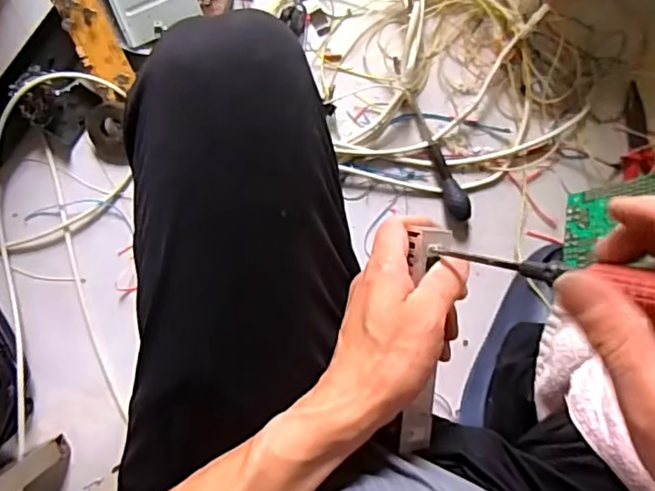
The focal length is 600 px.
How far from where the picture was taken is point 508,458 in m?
0.44

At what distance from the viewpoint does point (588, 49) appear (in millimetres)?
743

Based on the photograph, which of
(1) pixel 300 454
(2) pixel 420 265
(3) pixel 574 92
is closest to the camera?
(1) pixel 300 454

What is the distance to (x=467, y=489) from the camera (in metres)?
0.37

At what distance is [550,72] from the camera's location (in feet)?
2.40

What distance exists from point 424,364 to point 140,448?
19.0 cm

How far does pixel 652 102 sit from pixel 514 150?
185 millimetres

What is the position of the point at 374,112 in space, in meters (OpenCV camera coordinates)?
(0.059, -0.173, 0.762)

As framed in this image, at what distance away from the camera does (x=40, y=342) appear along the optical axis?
31.05 inches

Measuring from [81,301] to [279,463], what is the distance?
0.52 m

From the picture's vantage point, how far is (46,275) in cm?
78.7

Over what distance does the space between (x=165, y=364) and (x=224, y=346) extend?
0.04 m

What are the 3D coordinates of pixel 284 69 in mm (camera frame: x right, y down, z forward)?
(-28, -113, 373)

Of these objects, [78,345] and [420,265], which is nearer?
[420,265]

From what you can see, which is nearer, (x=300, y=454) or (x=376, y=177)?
(x=300, y=454)

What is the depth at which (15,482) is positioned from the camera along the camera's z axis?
0.71 meters

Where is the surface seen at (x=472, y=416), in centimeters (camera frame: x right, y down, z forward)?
(16.1, 18.9, 72.0)

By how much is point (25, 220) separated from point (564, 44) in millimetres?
730

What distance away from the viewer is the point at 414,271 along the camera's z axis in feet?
1.35

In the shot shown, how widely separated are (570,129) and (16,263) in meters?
0.73

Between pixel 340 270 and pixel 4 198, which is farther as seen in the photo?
pixel 4 198

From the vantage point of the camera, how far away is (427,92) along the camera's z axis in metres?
0.76

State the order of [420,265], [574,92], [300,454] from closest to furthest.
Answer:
[300,454] < [420,265] < [574,92]
